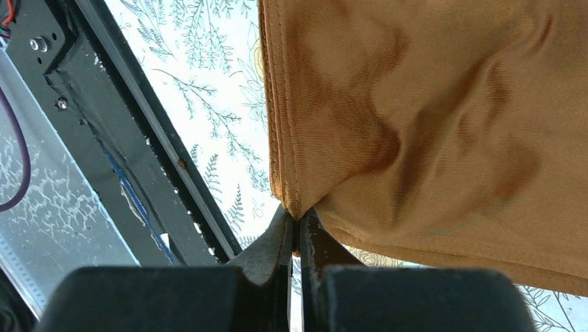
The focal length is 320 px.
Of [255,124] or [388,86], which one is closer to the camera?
[388,86]

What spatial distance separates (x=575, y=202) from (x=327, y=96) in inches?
5.12

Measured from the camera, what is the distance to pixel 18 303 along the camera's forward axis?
0.77 m

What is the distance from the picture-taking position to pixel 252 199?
250 mm

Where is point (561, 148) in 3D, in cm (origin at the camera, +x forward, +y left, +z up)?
(14.6, -12.5, 0.8)

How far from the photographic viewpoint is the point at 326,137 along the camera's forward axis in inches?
5.67

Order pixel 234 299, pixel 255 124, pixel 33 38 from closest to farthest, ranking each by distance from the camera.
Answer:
pixel 234 299 < pixel 255 124 < pixel 33 38

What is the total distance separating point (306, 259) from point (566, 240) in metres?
0.15

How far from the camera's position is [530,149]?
15.1cm

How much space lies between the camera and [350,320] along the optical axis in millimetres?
31

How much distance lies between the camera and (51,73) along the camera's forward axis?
12.09 inches

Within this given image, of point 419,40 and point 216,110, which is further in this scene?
point 216,110

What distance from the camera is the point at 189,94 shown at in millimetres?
242

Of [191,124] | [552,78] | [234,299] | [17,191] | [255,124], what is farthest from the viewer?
[17,191]

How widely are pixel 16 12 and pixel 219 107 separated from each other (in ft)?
0.74

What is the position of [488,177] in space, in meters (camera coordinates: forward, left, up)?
(0.159, -0.099, -0.006)

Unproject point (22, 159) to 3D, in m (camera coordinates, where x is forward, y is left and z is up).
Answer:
(0.402, 0.342, 0.008)

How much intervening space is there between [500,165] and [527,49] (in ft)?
0.18

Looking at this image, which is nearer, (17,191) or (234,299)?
(234,299)

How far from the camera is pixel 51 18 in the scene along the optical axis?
270 mm

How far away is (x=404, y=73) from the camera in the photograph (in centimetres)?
15.5

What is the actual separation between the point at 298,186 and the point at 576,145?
5.14 inches

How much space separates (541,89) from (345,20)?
0.10 metres
